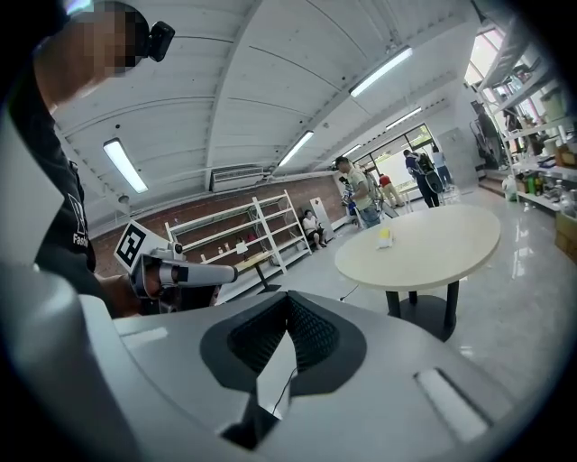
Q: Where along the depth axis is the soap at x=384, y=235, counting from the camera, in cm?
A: 70 cm.
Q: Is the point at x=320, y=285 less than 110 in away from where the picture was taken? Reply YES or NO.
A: YES.
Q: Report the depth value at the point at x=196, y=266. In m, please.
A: 0.16 m.
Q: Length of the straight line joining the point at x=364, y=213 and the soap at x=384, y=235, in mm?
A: 1313 mm.
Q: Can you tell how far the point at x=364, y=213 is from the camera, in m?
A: 1.86 m.
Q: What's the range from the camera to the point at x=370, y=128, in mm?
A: 3163 mm.
